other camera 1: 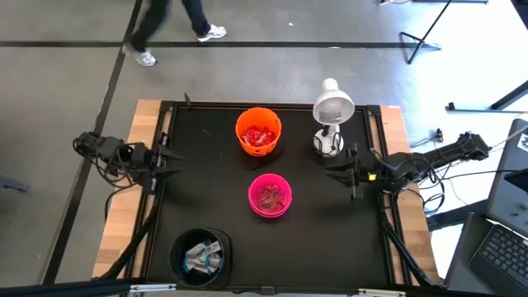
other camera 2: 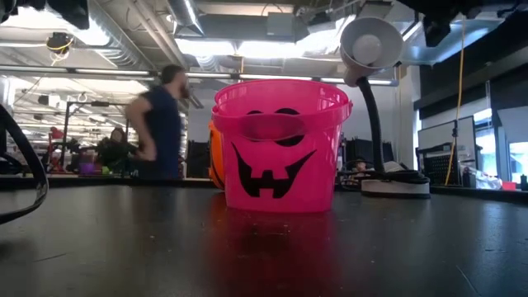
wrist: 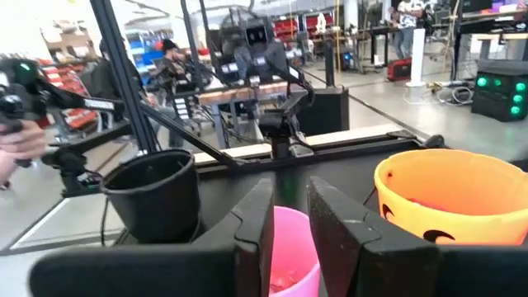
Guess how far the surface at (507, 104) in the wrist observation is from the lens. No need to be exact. Approximately 2.7m.
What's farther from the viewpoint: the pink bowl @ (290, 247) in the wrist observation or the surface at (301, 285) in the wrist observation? That would be the pink bowl @ (290, 247) in the wrist observation.
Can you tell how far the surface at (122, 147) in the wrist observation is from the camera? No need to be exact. The camera is 3.6m from the surface at (122, 147) in the wrist observation.
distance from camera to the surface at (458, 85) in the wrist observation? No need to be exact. The surface at (458, 85) in the wrist observation sits about 3.5m away.
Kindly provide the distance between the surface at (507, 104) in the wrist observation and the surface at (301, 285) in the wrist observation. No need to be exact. Looks like 3.6m.
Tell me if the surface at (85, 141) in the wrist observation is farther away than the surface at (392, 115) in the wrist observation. no
